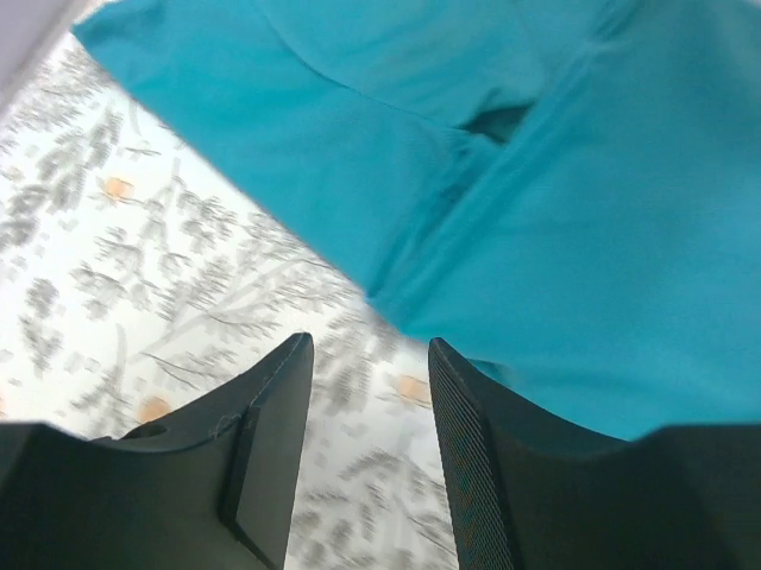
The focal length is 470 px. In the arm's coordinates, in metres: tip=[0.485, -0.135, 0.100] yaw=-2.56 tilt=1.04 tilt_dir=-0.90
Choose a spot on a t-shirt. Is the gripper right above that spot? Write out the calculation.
T-shirt: pixel (596, 238)
Spot straight below the gripper: (394, 352)
Offset right in the image ≈ 0.096 m
Offset up in the image ≈ 0.052 m
Image right, in the arm's axes = (cos(yaw), sin(yaw)) = (cos(-2.56), sin(-2.56)) = (-0.836, -0.549)
Image up, in the arm's axes = (-sin(yaw), cos(yaw)) = (0.549, -0.836)
Move = offset right × image right + offset up × image up = 0.096 × (-0.836, -0.549) + 0.052 × (0.549, -0.836) = (-0.052, -0.096) m
Target = tip + move = (0.485, -0.135) + (-0.052, -0.096) = (0.433, -0.231) m
Distance to move = √((-0.052)² + (-0.096)²) = 0.109 m
Lined up (within 0.02 m)? 0.109 ≥ 0.02, so no
